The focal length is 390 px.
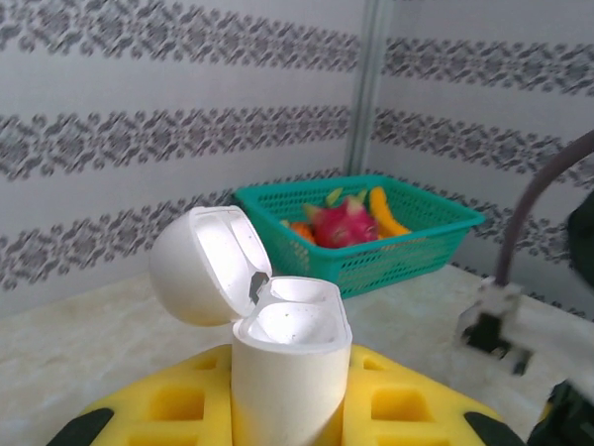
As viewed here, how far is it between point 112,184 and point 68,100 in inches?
4.54

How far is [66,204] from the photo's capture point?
0.474m

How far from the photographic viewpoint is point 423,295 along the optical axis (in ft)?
1.971

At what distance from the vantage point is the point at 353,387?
0.068 metres

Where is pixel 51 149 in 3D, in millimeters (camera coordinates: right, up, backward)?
(-286, 86, -442)

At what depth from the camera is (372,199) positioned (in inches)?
29.49

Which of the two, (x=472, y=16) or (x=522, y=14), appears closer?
(x=522, y=14)

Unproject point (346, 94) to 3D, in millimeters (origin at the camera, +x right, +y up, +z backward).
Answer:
(101, 264, -809)

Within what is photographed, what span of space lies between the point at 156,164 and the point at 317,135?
1.149ft

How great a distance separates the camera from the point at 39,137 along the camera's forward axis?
1.408 feet

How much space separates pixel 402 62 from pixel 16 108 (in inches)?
25.70

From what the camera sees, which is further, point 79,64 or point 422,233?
point 422,233

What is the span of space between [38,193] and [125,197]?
0.351 ft

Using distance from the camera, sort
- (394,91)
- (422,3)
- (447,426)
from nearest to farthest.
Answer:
1. (447,426)
2. (422,3)
3. (394,91)

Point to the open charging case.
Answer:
(289, 328)

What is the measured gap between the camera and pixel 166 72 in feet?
1.692

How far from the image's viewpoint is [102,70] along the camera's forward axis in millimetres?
456

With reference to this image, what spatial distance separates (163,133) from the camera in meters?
0.540
